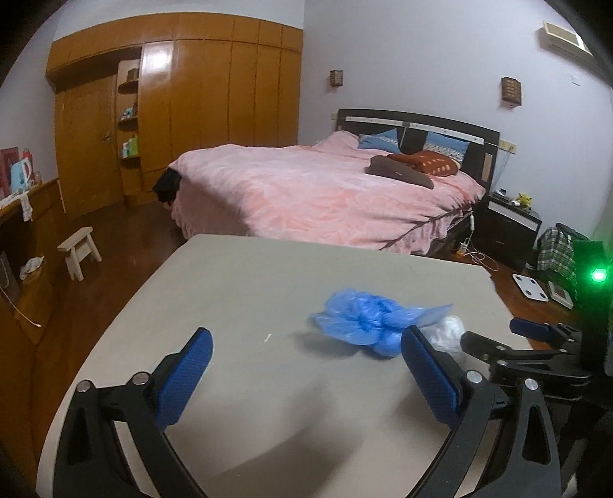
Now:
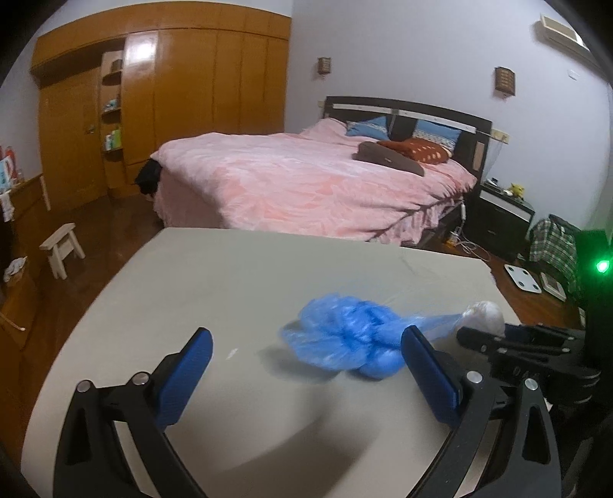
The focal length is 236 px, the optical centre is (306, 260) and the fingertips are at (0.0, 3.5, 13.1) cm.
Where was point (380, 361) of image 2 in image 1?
[388, 340]
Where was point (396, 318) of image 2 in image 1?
[401, 308]
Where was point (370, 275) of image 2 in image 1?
[381, 278]
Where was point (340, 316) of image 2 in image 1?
[357, 305]
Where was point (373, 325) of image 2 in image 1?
[383, 313]
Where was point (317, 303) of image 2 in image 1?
[338, 296]
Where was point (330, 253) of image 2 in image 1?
[346, 259]
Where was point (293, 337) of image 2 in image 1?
[321, 320]
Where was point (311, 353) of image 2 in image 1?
[335, 330]
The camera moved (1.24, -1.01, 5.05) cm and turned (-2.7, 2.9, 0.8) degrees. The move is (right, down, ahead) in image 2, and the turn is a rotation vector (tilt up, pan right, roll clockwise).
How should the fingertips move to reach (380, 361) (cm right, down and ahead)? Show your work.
Match in image 1: (388, 340)
Lens distortion: noticeable, but triangulation still works here
Corrected for the turn = (388, 340) rotated by (2.7, -2.9, -0.8) degrees = (375, 326)
Shift in y = 326 − 361 = -35 px
Pixels from centre = 326 − 260 = 66 px
Depth = (focal length × move down − pixels from centre × move ahead) / shift = (236 × (-1.01) − 66 × 5.05) / (-35) = (-238.36 − 333.3) / (-35) = -571.66 / (-35) = 16.3 cm
Right of the camera ≈ 5.7 cm
Down from the camera ≈ 7.7 cm
Offset = (right, down, depth) − fingertips = (5.7, 7.7, 16.3) − (0.0, 3.5, 13.1) = (5.7, 4.2, 3.2) cm
Is that point where the fingertips would close? no
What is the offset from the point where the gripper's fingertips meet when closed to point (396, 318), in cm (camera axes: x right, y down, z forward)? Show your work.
Match in image 1: (401, 308)
Lens distortion: small
Corrected for the turn = (401, 308) rotated by (2.7, -2.9, -0.8) degrees = (387, 295)
Shift in y = 295 − 318 = -23 px
Pixels from centre = 295 − 260 = 35 px
Depth = (focal length × move down − pixels from centre × move ahead) / shift = (236 × (-1.01) − 35 × 5.05) / (-23) = (-238.36 − 176.75) / (-23) = -415.11 / (-23) = 18.0 cm
Right of the camera ≈ 7.4 cm
Down from the camera ≈ 4.8 cm
Offset = (right, down, depth) − fingertips = (7.4, 4.8, 18.0) − (0.0, 3.5, 13.1) = (7.4, 1.3, 4.9) cm
Is that point where the fingertips would close? no
